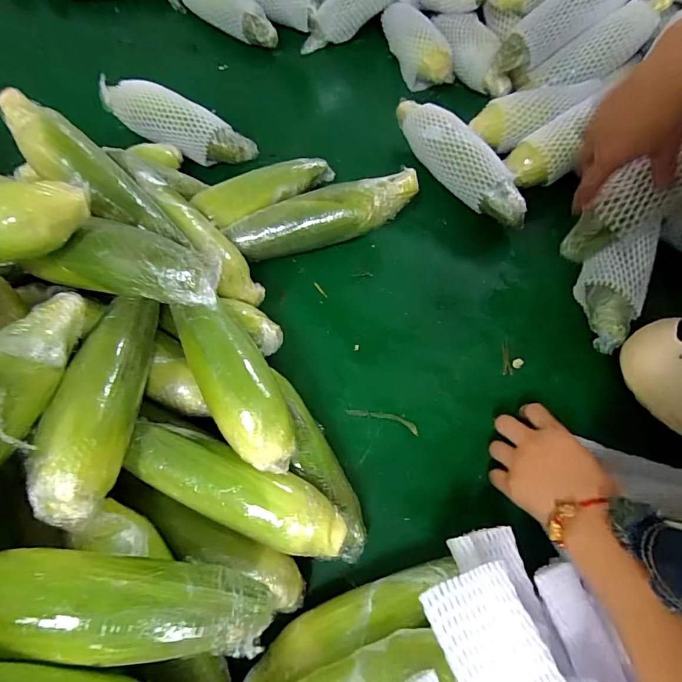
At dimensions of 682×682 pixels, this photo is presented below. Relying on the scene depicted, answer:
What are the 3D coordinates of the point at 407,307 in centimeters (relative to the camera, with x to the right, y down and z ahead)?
(8.5, -4.3, 54.8)

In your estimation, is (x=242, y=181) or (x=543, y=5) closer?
(x=242, y=181)

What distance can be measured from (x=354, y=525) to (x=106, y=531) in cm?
20.5

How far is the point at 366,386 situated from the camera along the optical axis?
0.50 meters

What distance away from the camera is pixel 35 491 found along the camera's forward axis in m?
0.30

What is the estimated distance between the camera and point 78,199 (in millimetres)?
349

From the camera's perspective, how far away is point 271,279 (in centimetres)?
54.9

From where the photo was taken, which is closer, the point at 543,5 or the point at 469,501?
the point at 469,501

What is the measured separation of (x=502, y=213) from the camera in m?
0.57

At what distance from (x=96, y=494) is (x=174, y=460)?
0.06 m

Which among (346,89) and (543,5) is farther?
(346,89)

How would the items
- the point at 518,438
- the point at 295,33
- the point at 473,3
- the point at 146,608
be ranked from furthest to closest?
the point at 295,33, the point at 473,3, the point at 518,438, the point at 146,608

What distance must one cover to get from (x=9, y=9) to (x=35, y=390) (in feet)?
3.19

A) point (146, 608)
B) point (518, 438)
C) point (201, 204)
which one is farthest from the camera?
point (201, 204)

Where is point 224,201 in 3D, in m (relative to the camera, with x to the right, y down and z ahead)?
(-0.149, -0.179, 0.549)

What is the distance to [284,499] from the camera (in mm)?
351

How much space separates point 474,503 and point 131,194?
47.3 centimetres

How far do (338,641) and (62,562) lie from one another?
20.7 centimetres

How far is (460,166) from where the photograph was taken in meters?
0.58

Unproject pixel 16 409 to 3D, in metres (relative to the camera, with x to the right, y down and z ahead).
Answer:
(-0.234, 0.049, 0.310)

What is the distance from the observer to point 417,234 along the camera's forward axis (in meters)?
0.60

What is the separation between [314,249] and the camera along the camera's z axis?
57.2 cm

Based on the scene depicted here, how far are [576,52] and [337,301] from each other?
55.0cm
